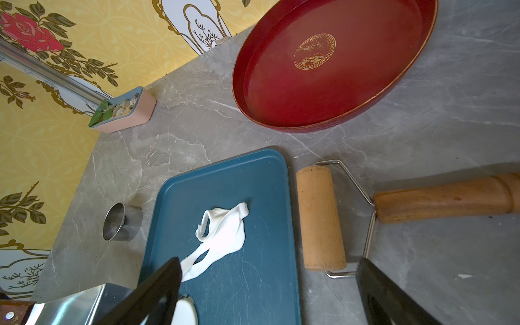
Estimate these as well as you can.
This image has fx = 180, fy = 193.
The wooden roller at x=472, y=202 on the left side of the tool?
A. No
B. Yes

A

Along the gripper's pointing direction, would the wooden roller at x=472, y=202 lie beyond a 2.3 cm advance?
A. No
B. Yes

B

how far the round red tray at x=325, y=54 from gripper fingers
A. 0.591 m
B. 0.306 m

B

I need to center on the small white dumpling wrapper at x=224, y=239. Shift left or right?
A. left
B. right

A

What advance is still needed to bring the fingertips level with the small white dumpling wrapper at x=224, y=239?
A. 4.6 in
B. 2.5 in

A

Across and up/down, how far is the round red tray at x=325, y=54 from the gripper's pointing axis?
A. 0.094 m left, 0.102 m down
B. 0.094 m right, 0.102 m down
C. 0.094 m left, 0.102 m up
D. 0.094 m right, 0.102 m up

D

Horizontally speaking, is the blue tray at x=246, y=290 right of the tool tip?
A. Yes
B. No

B

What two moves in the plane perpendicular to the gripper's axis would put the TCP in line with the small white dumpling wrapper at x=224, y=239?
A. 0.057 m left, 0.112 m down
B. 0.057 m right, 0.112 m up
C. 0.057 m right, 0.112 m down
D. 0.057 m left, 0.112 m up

A

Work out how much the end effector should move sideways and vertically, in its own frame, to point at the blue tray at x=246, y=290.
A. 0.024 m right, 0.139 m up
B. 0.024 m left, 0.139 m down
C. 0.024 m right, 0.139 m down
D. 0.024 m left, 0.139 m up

B

